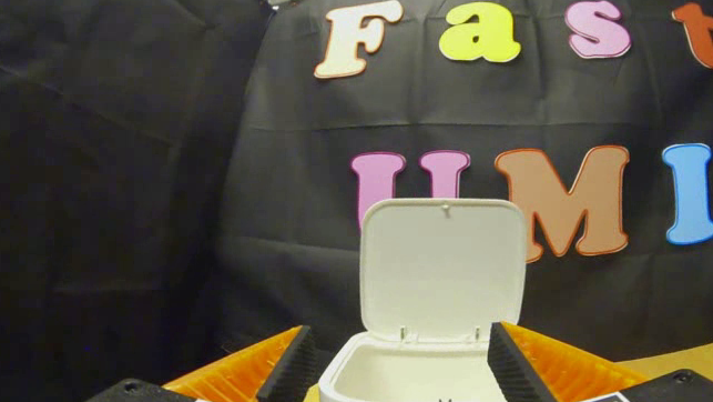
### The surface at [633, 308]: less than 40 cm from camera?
Nope

